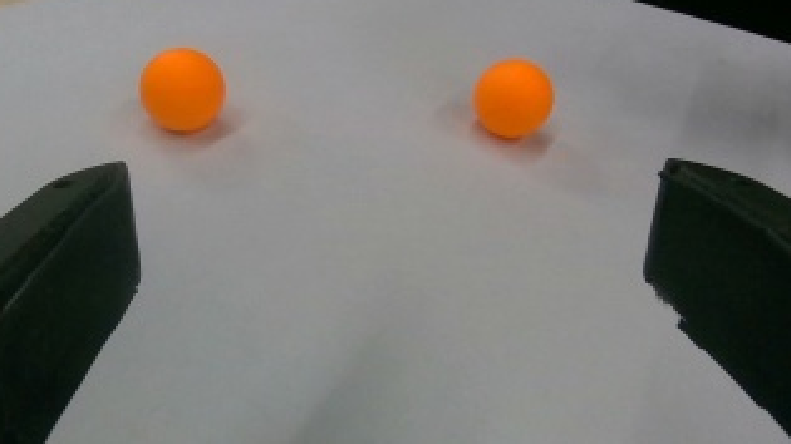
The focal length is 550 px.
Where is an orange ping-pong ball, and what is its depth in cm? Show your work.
Position in the image: (182, 84)
Edges: (154, 119), (213, 60)
Apparent size = √((213 − 154)² + (119 − 60)²) = 83 px
Actual size ≈ 3.8 cm
Depth = focal length × actual size / apparent size = 550 × 3.8 / 83 = 25.2 cm
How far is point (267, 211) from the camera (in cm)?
22.8
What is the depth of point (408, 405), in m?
0.17
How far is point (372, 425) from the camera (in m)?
0.16
